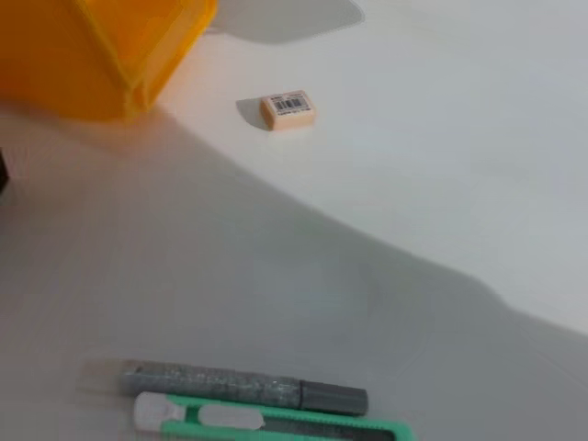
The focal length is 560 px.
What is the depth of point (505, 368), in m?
0.30
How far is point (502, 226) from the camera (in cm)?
35.9
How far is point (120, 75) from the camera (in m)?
0.27
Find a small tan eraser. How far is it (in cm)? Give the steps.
Location: (285, 110)
Opposite edges: (262, 115), (313, 106)
Size in the image = √((313 - 262)² + (115 - 106)²) = 52 px
True size ≈ 3.4 cm
Distance from the camera = focal length · true size / size in the image = 560 · 3.4 / 52 = 36.6 cm
